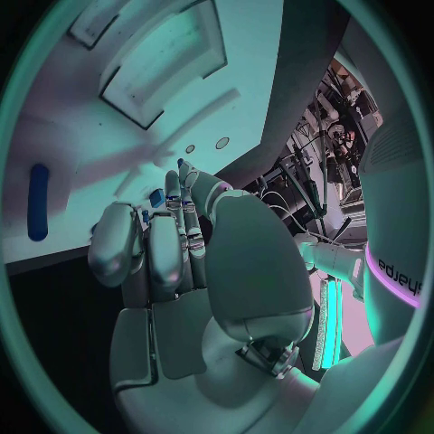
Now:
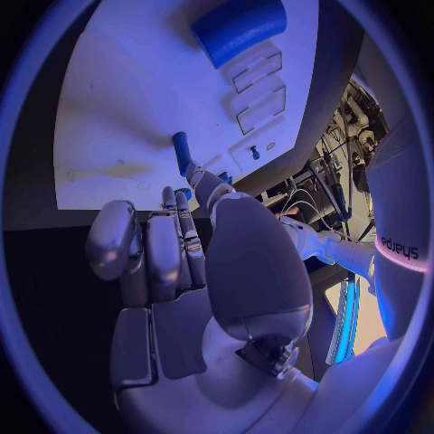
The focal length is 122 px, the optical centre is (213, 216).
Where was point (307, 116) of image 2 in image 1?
[279, 97]
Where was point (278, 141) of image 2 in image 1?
[237, 135]
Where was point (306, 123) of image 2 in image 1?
[278, 108]
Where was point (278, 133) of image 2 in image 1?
[233, 121]
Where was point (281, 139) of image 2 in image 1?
[241, 132]
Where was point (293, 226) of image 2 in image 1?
hidden
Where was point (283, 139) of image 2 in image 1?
[244, 132]
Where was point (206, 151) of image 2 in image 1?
[112, 167]
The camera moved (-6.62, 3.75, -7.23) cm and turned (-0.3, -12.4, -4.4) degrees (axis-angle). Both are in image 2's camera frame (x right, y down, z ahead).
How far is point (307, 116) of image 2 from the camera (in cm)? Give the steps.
In image 1: (279, 97)
Lens distortion: too large to triangulate
Depth by eye ≈ 17.7 cm
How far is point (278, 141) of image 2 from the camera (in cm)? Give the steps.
In image 1: (237, 135)
Lens distortion: too large to triangulate
Depth by eye ≈ 23.1 cm
